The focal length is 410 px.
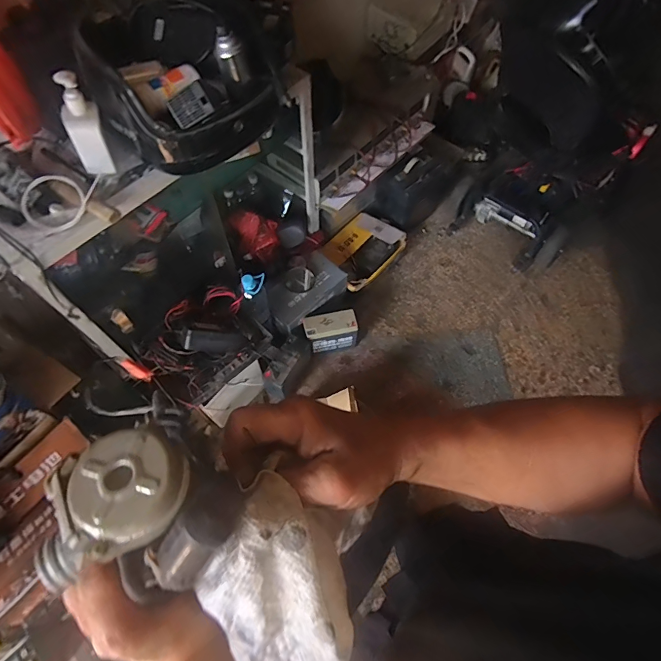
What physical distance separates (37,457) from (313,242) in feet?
3.239

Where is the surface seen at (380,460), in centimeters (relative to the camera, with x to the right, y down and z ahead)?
(3.3, 8.5, 26.6)

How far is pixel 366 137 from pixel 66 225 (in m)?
0.928

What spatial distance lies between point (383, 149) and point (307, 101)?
447 mm

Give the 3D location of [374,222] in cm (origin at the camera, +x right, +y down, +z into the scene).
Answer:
(16.5, -40.8, 153.5)

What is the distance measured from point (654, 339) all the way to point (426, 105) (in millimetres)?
1299

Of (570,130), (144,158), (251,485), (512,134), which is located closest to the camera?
(251,485)

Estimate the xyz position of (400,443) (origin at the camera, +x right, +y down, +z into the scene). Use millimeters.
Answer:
(48, 77, 278)

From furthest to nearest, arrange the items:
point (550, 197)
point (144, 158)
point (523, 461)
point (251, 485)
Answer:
point (550, 197) > point (144, 158) > point (523, 461) > point (251, 485)

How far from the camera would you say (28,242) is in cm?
73.4

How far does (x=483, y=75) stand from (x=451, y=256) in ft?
3.031

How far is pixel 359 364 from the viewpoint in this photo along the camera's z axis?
1.475 meters

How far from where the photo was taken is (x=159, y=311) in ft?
3.660

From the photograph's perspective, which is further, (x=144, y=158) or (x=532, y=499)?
(x=144, y=158)

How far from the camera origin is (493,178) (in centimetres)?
175.4

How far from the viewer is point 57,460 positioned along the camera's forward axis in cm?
92.9

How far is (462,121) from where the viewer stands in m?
1.759

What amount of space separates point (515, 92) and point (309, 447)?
4.528ft

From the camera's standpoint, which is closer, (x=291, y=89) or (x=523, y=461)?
(x=523, y=461)

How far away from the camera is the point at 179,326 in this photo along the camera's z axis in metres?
1.101

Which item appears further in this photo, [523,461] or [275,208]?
[275,208]

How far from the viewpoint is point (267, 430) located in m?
0.251

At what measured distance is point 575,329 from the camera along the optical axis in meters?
1.489
